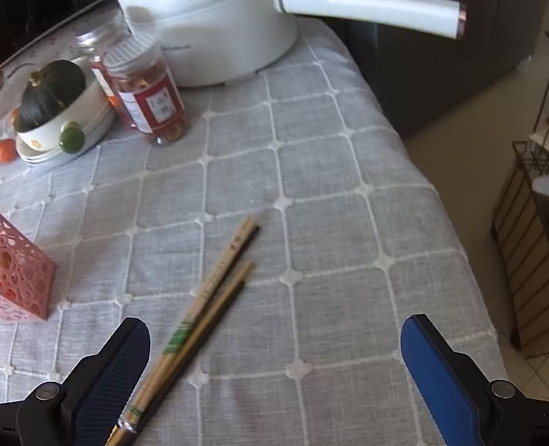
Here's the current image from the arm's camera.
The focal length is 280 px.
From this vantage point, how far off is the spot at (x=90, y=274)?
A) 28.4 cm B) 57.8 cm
A
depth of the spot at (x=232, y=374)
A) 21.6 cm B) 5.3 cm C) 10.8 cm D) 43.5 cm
A
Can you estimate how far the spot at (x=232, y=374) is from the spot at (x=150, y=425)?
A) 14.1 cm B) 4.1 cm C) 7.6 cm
C
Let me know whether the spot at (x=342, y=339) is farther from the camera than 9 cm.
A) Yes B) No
A
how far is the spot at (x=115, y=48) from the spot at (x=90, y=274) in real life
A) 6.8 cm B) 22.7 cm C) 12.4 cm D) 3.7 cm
B
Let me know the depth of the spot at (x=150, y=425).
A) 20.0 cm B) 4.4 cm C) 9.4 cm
A
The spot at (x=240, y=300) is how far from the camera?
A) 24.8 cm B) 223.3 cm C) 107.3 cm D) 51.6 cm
A
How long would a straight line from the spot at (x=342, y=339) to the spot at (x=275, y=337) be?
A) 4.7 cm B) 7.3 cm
A
